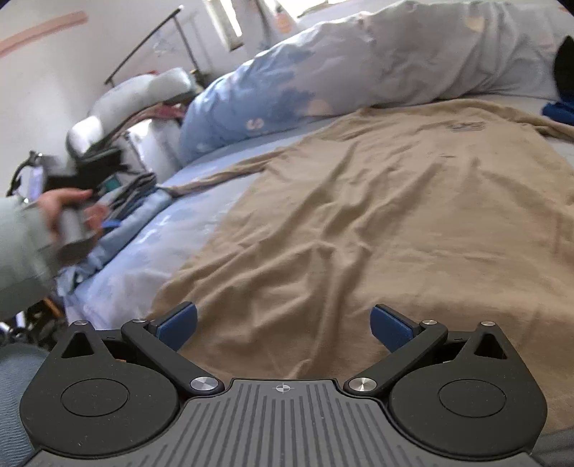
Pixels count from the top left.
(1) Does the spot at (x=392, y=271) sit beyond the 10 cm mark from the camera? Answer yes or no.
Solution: Yes
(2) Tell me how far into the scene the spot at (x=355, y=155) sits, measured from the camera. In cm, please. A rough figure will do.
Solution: 40 cm or so.
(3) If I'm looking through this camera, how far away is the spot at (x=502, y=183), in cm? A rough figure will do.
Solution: Roughly 21 cm.
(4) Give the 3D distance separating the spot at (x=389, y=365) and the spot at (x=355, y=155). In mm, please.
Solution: I'd say 385 mm.
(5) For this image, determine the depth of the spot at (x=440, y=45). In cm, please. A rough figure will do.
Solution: It's 49 cm away.
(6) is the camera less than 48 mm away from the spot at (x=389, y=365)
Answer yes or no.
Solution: No
